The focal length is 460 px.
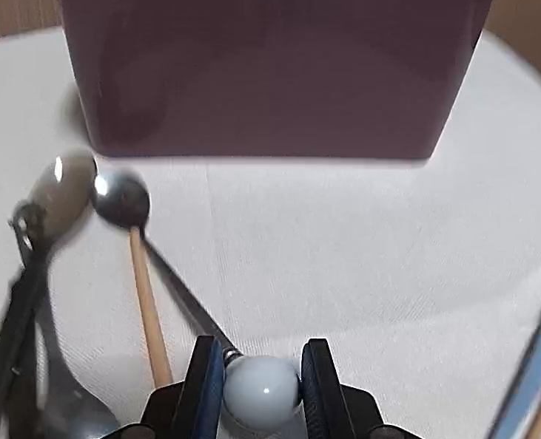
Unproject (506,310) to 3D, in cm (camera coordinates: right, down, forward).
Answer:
(9.8, 3.7, 16.8)

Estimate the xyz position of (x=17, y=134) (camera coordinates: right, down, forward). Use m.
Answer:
(-0.140, -0.048, 0.223)

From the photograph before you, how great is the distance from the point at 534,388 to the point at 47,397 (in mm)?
174

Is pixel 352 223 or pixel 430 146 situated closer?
pixel 352 223

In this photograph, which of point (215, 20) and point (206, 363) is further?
point (215, 20)

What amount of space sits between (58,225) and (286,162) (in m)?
0.110

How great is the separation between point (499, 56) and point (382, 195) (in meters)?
0.246

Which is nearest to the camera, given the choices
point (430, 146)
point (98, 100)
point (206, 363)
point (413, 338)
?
point (206, 363)

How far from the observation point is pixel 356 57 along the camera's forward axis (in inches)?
7.07

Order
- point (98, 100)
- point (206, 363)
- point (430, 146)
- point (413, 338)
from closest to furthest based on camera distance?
point (206, 363), point (413, 338), point (98, 100), point (430, 146)

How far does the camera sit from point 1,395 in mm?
126

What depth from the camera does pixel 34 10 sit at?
0.302m

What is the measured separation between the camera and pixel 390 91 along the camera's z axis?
19.4cm

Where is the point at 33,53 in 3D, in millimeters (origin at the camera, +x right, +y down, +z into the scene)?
(-175, -125, 290)

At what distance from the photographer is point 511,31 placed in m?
0.397

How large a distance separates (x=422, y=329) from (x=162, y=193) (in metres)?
0.124

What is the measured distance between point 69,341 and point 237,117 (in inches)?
4.63

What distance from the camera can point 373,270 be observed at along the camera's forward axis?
17.9 cm

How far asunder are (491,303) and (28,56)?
33.1 cm

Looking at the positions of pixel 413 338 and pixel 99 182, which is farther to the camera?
pixel 99 182

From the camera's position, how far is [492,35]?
0.397 meters

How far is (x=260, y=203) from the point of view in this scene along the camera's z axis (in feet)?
0.653

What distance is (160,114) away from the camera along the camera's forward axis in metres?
0.194
